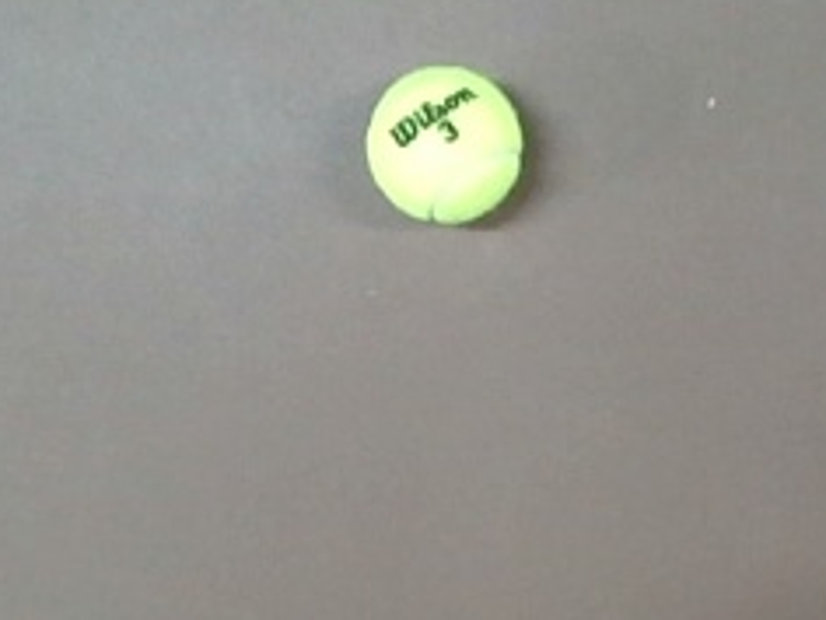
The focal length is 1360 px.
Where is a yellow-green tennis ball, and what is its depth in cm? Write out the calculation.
Location: (442, 131)
Endpoints: (444, 68), (444, 222)
Size in pixels = 222 - 68 = 154 px
True size ≈ 6.6 cm
Distance = focal length · true size / size in pixels = 1360 · 6.6 / 154 = 58.3 cm
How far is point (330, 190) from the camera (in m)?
0.648
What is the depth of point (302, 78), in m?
0.639
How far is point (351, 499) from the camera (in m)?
0.674
